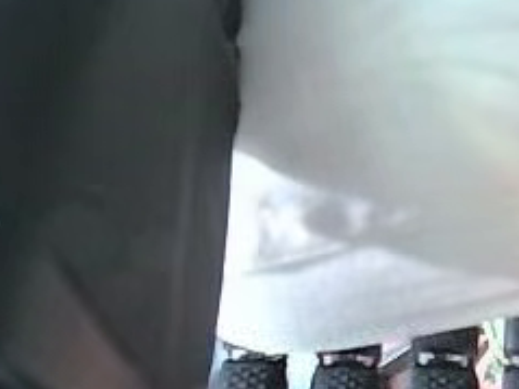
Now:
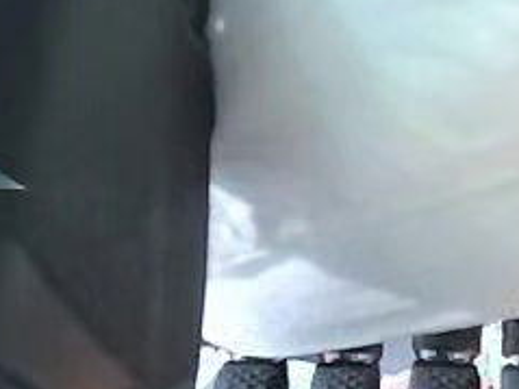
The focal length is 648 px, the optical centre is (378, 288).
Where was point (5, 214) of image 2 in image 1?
on the gripper
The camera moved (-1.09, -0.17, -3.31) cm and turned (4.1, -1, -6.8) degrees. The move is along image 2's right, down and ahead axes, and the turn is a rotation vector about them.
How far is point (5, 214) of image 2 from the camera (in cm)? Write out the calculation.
In image 1: it moves with the camera, so can't triangulate
Depth by eye ~ 5.1 cm
